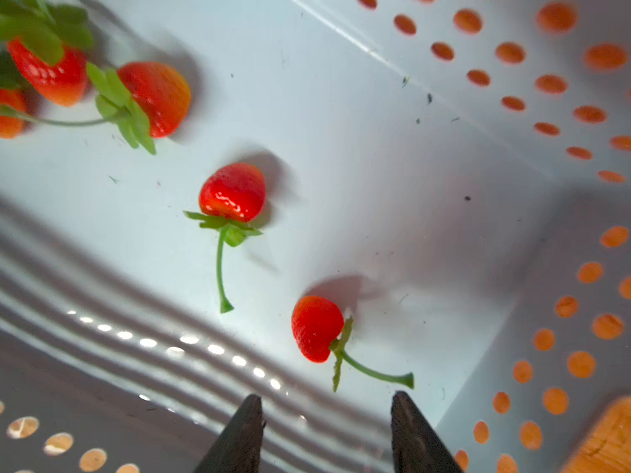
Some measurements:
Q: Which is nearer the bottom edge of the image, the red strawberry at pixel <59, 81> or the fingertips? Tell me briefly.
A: The fingertips are closer to the bottom edge than the red strawberry at pixel <59, 81>.
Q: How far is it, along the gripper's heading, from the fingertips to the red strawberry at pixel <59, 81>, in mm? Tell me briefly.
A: It's 54 millimetres.
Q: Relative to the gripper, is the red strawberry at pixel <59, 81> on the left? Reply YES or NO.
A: YES
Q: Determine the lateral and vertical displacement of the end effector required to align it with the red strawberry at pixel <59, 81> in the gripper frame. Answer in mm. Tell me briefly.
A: Move 99 millimetres to the left and 92 millimetres up.
